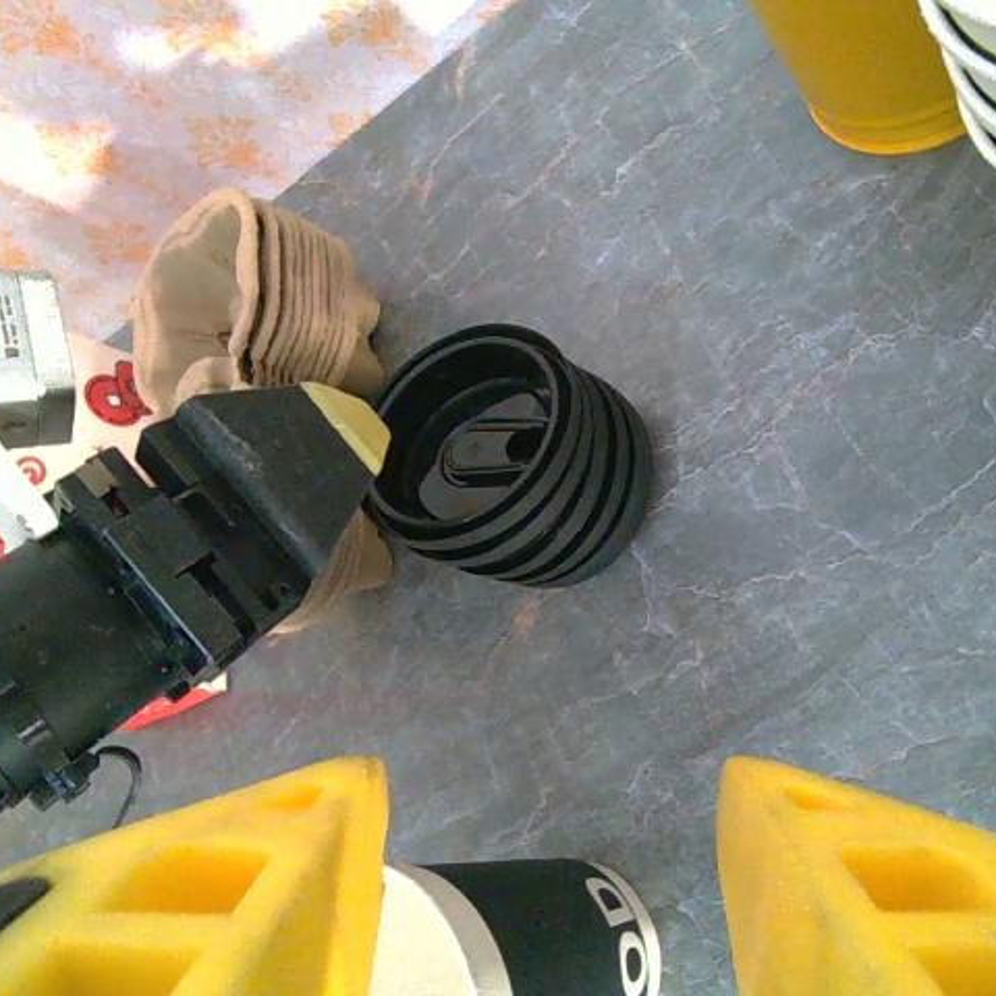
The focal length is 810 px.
Query: How far in front of the tool tip does the grey tag at (9, 333) sit along the gripper's axis, ignoring sideways offset? (Unit: cm)
Result: 15.2
Query: Please say whether the grey tag at (9, 333) lies to the right of the robot's hand. Return a boolean.
Result: False
Query: What vertical correction in the tool frame aligns the tool tip with the grey tag at (9, 333)? (Unit: cm) Use signs: + is up.
Result: 1.4
